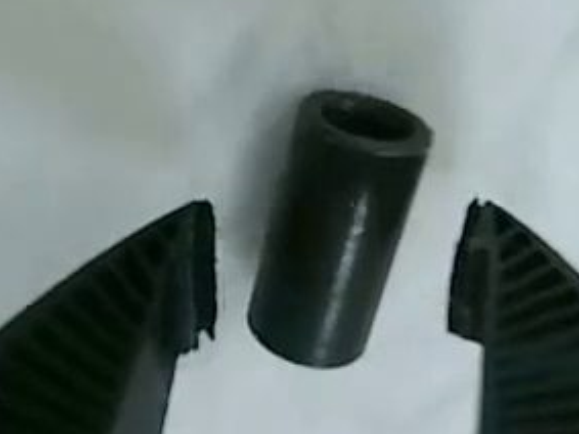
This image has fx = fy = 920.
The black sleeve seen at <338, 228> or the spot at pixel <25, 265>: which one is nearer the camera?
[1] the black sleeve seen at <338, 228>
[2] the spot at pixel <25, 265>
[1] the black sleeve seen at <338, 228>
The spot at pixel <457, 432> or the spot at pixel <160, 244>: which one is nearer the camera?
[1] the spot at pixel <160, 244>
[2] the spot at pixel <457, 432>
[1] the spot at pixel <160, 244>
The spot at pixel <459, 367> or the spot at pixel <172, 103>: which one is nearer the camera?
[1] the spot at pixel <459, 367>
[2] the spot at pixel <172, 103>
[2] the spot at pixel <172, 103>
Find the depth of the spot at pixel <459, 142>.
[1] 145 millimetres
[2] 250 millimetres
[1] 145 millimetres
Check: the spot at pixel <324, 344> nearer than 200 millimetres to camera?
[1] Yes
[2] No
[1] Yes
